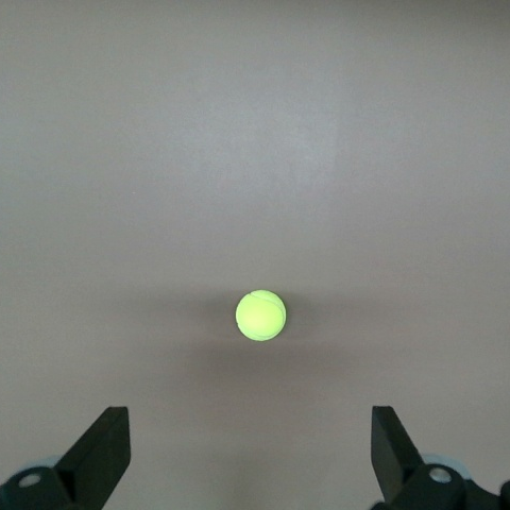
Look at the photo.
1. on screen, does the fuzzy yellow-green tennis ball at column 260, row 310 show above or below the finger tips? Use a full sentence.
The fuzzy yellow-green tennis ball at column 260, row 310 appears above the finger tips in the shot.
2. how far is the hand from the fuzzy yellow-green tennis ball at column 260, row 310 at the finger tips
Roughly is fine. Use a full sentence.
The fuzzy yellow-green tennis ball at column 260, row 310 sits 0.33m from the gripper's fingertips.
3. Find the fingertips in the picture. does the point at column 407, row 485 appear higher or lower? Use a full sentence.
In the picture, the point at column 407, row 485 appears lower than the fingertips.
